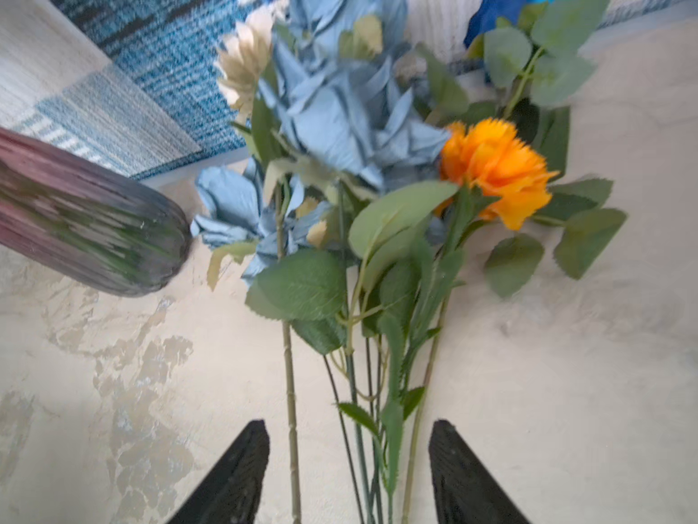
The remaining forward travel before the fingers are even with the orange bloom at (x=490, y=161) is 96 millimetres.
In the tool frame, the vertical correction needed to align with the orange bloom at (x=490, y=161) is 65 millimetres up.
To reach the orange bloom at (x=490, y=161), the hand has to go right.
